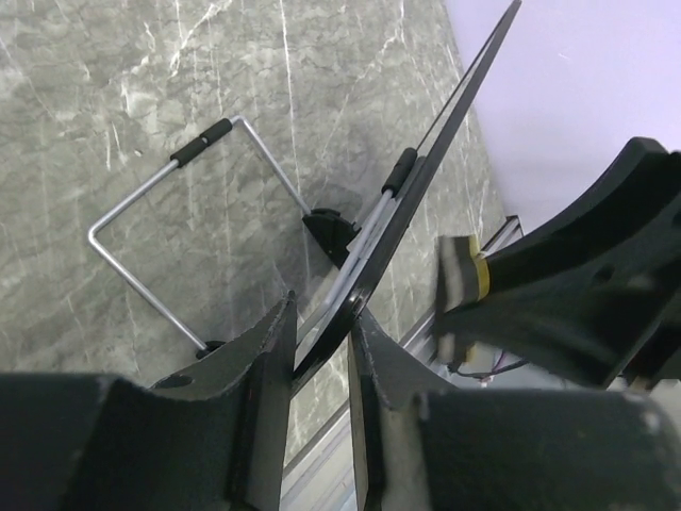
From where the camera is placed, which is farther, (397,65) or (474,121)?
(474,121)

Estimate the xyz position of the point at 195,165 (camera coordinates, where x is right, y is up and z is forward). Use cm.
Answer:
(-10.3, 6.6, 29.7)

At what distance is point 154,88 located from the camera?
0.921 ft

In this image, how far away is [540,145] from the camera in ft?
2.310

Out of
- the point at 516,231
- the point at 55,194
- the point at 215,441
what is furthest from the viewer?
the point at 516,231

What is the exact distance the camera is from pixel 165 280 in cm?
27.0

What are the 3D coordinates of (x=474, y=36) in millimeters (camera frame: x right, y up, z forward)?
(227, 371, 692)

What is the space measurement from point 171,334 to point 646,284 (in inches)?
10.30

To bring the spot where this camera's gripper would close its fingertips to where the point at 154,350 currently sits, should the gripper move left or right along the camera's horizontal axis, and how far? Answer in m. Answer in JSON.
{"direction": "left", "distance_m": 0.110}

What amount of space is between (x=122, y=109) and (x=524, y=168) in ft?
2.193

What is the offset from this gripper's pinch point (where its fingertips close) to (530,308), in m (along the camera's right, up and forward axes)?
(0.100, -0.007, 0.055)

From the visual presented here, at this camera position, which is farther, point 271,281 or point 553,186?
point 553,186

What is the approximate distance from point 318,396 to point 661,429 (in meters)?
0.345

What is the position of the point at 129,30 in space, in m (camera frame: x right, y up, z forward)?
(-0.139, 0.151, 0.272)

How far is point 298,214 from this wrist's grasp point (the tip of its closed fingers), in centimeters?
22.6

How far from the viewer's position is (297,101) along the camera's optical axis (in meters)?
0.382

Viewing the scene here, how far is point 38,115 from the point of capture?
0.228 metres

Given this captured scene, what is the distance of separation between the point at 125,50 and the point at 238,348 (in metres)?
0.261

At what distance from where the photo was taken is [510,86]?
2.277 feet

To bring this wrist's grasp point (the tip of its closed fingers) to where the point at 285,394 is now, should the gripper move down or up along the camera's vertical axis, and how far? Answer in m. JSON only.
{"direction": "down", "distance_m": 0.023}

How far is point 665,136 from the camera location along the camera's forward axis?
1.976 ft

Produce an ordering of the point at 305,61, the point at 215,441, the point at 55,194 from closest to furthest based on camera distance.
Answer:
1. the point at 215,441
2. the point at 55,194
3. the point at 305,61

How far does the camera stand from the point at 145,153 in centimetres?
27.1

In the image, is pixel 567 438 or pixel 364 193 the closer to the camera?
pixel 567 438

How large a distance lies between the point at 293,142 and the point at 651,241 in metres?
0.282

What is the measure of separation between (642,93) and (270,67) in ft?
1.825

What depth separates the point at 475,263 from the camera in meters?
0.205
